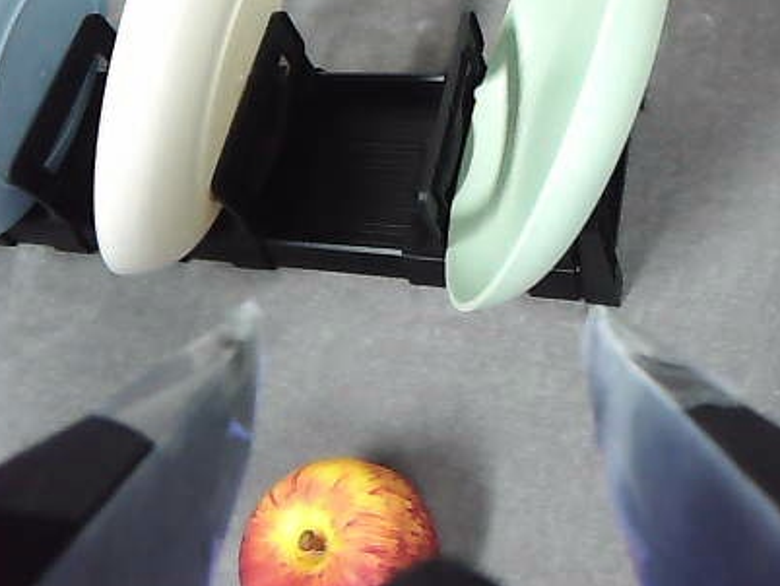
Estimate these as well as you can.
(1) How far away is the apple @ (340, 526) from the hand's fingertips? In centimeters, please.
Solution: 21.0 cm.
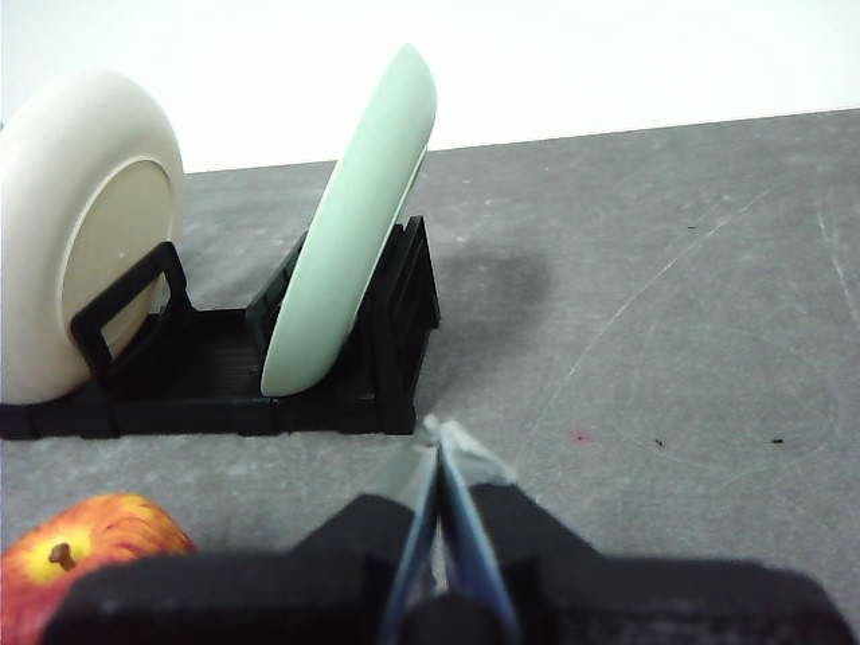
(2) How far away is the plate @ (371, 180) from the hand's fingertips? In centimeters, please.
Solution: 14.0 cm.
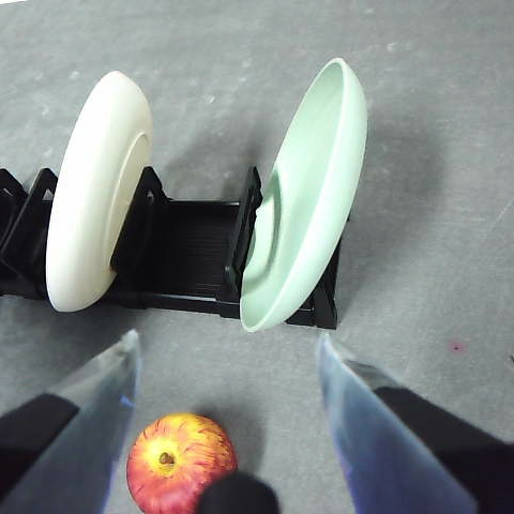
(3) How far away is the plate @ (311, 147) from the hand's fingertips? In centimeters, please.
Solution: 29.1 cm.
